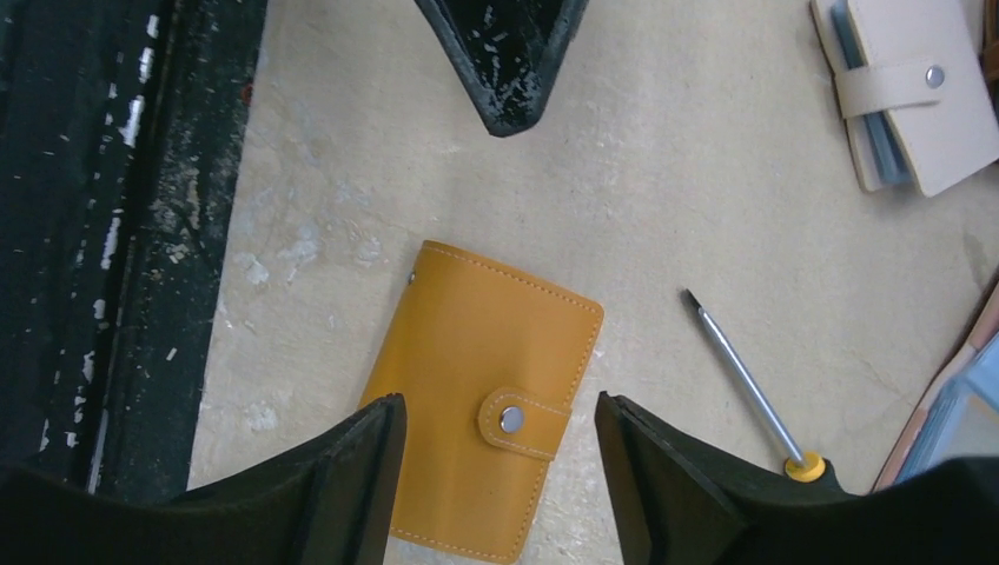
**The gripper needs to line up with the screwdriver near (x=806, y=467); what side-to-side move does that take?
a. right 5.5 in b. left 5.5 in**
a.

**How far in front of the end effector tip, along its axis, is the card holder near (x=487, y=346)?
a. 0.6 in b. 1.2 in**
b.

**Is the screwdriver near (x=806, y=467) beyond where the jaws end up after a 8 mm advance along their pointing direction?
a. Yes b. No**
a.

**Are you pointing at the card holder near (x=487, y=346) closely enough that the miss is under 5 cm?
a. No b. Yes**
b.

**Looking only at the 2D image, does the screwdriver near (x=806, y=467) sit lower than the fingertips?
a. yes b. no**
a.

